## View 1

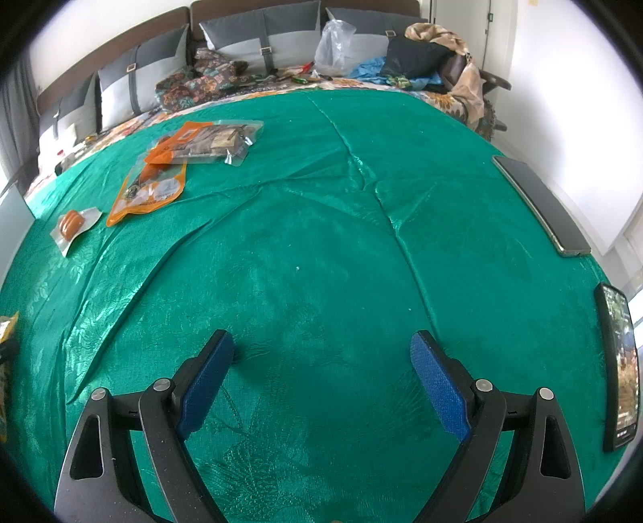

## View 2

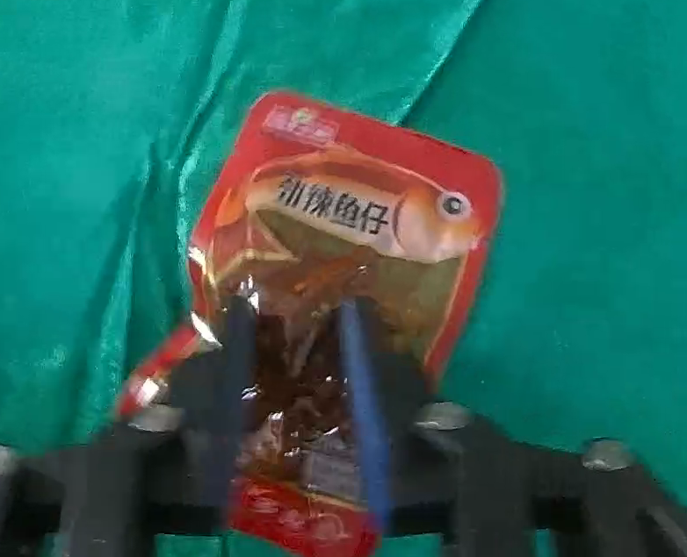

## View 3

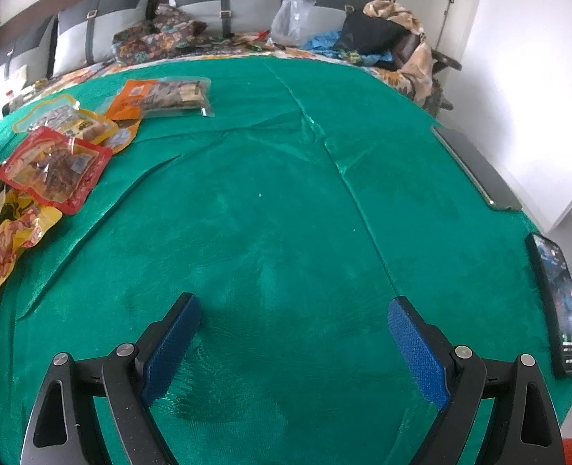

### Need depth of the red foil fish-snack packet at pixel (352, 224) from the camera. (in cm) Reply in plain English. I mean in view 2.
Along the camera's viewing axis, the red foil fish-snack packet at pixel (352, 224) is 12.0cm out.

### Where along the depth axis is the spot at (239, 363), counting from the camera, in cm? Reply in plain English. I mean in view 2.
From the lens, the spot at (239, 363) is about 9.9cm away.

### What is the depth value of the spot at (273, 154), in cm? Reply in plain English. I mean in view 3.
From where the picture was taken, the spot at (273, 154) is about 21.3cm away.

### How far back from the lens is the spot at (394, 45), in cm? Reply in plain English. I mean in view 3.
Looking through the camera, the spot at (394, 45) is about 90.5cm away.

